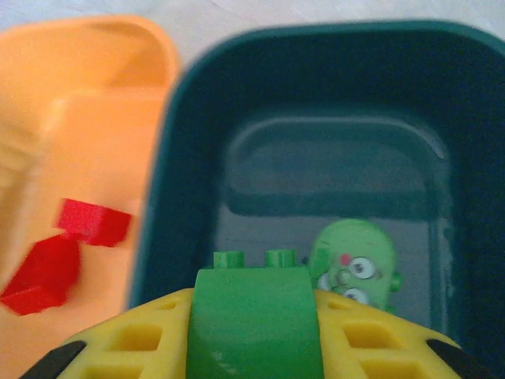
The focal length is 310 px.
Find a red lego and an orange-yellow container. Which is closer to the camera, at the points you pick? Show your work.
Red lego: pixel (97, 225), depth ≈ 18.4 cm
Orange-yellow container: pixel (87, 83), depth ≈ 23.8 cm
Comparison: 18.4 < 23.8
Closer: red lego
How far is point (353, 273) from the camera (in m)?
0.144
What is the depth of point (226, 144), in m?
0.204
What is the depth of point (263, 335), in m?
0.069
